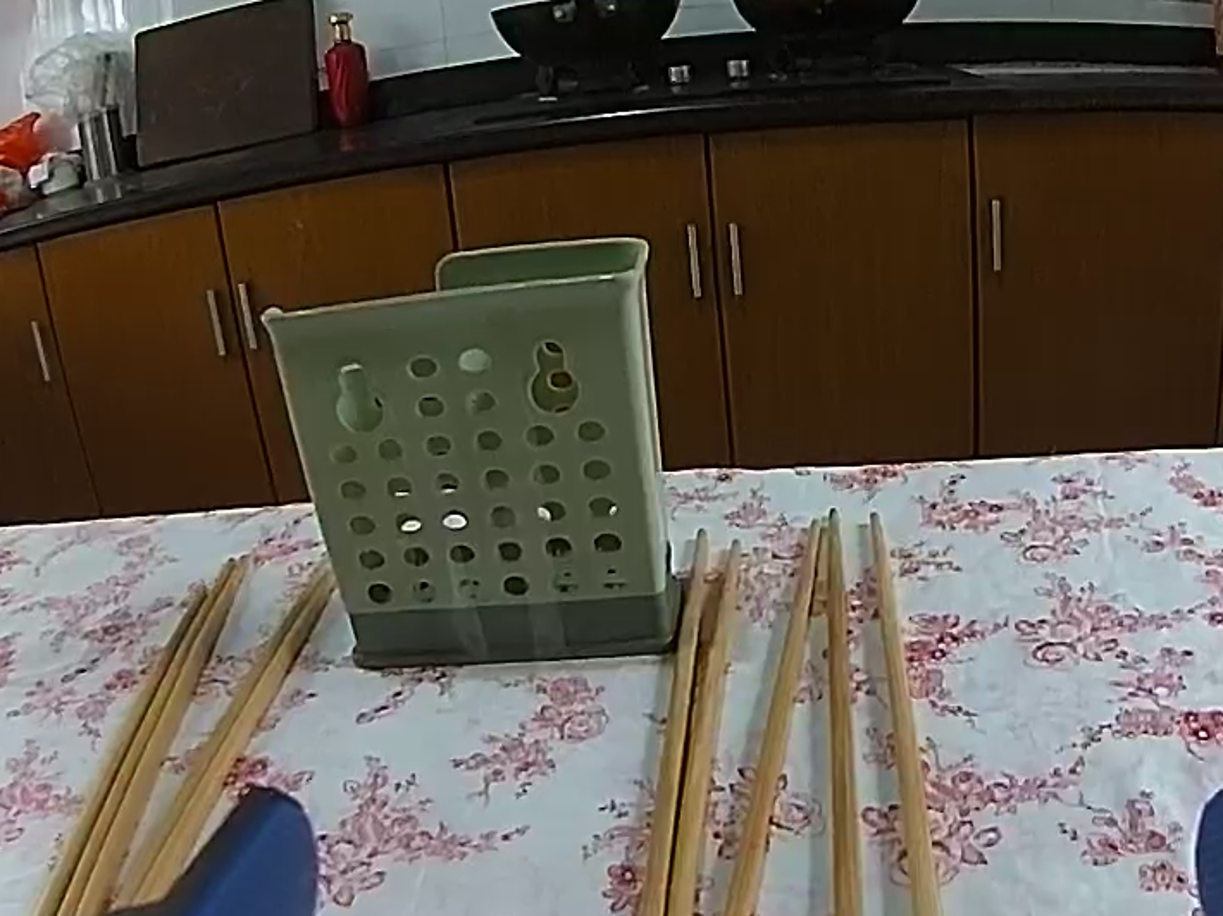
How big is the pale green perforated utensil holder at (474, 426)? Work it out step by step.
Actual size ≈ 15.3 cm
Edge pixels: (454, 253), (489, 660)
Apparent size = √((489 − 454)² + (660 − 253)²) = 409 px
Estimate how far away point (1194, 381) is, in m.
1.556
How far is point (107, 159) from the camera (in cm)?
177.1
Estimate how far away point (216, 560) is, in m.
0.468
